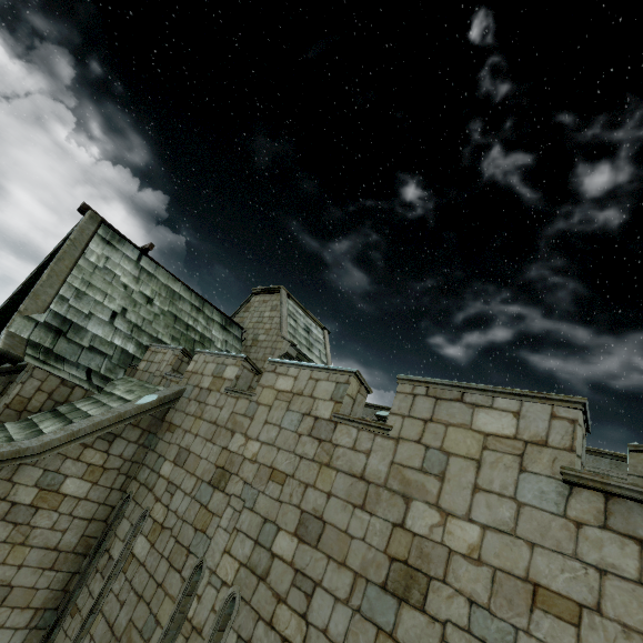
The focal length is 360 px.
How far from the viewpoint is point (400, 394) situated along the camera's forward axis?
5.50 m

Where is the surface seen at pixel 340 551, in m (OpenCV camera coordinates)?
(0.24, 3.09, 4.65)

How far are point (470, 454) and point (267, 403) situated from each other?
3950 mm

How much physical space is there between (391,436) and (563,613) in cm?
248

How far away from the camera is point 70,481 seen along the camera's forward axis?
7.36m

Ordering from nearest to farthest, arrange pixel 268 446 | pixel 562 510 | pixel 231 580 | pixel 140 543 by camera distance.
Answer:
pixel 562 510 < pixel 231 580 < pixel 268 446 < pixel 140 543

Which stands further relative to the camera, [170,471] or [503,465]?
[170,471]

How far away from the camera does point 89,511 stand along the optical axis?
7.62m

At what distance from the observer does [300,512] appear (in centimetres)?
530

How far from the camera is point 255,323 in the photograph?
61.8ft

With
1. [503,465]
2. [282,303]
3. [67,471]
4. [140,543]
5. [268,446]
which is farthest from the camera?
[282,303]

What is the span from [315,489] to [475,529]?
2.31 meters

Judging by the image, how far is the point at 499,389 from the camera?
4.70m

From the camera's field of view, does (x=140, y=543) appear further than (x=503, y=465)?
Yes

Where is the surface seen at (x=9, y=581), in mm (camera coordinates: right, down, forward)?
(-6134, 5122, 6583)

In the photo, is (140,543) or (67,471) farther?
(67,471)

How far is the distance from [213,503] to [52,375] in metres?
6.40

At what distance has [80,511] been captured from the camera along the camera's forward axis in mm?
7490

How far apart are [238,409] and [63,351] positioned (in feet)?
22.2

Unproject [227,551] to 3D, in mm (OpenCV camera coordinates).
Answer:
(-1556, 3787, 5638)

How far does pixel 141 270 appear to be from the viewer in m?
14.7

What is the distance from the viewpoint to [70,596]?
7140mm

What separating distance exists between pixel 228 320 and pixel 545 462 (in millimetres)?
16254
